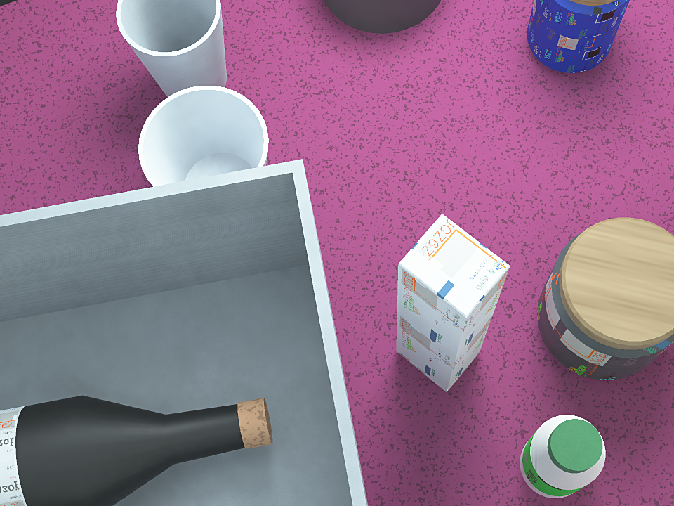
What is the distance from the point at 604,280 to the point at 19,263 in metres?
0.357

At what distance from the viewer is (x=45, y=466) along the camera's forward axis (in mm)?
636

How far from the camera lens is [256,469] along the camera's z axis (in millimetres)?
703

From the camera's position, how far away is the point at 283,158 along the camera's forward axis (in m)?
0.777

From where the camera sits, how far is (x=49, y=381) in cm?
72.9

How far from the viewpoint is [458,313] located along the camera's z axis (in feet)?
1.748

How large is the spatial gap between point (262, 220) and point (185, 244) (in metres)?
0.054

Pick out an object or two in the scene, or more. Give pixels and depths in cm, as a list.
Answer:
- cup (201, 135): 75.3 cm
- box (446, 301): 53.2 cm

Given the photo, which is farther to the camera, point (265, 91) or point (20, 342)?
point (265, 91)

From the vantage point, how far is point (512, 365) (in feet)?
2.364

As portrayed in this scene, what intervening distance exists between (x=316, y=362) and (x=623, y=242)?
8.70 inches

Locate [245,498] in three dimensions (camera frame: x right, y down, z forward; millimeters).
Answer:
(-61, 163, 698)

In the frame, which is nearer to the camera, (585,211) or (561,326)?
(561,326)

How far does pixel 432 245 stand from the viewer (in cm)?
54.1

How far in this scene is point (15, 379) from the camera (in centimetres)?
73.1

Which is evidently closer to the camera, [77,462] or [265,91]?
[77,462]

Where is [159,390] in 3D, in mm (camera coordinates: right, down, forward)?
(-122, 94, 724)

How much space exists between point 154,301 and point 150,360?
42 millimetres
